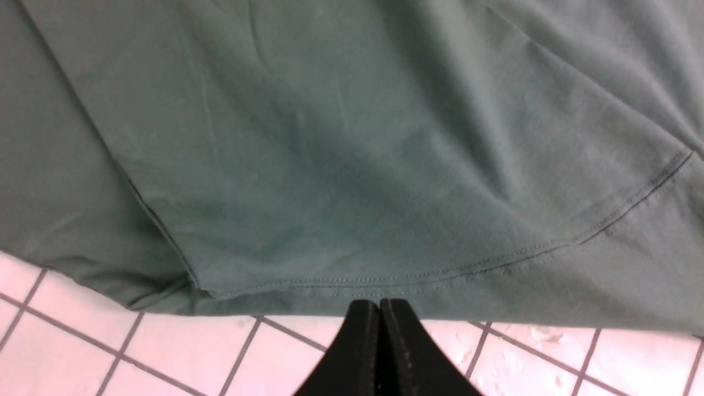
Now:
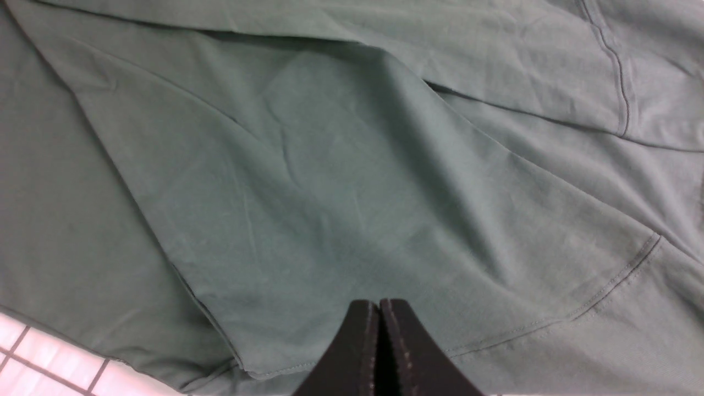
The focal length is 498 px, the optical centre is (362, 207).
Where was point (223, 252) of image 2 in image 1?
[177, 150]
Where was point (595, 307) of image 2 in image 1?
[606, 230]
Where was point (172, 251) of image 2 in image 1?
[115, 145]
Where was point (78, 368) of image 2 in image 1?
[11, 279]
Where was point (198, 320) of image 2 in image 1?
[149, 229]
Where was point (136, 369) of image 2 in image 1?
[78, 282]
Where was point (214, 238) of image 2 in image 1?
[166, 132]
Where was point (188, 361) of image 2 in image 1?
[139, 274]
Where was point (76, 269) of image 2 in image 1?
[1, 162]
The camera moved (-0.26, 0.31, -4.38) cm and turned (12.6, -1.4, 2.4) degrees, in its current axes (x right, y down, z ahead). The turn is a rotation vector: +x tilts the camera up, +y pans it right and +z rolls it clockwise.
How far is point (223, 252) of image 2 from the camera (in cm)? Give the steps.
Match in image 1: (177, 150)
Lens distortion: small
With the camera's turn undone = (177, 150) rotated by (-12.6, 1.4, -2.4) degrees = (191, 267)
Disparity in x = 191 - 223 = -32 px
Pixels from centre = 191 - 362 = -171 px
Depth = (focal length * move right - pixels from centre * move ahead) / disparity = (498 * (-0.26) - (-171) * (-4.38)) / (-32) = (-129.48 - 748.98) / (-32) = -878.46 / (-32) = 27.5 cm
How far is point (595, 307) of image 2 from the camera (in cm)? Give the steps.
Match in image 1: (606, 230)
Lens distortion: small
With the camera's turn undone = (606, 230) rotated by (-12.6, 1.4, -2.4) degrees = (633, 333)
Disparity in x = 633 - 595 = 38 px
Pixels from centre = 633 - 362 = 271 px
Depth = (focal length * move right - pixels from centre * move ahead) / disparity = (498 * (-0.26) - 271 * (-4.38)) / 38 = (-129.48 - (-1186.98)) / 38 = 1057.5 / 38 = 27.8 cm
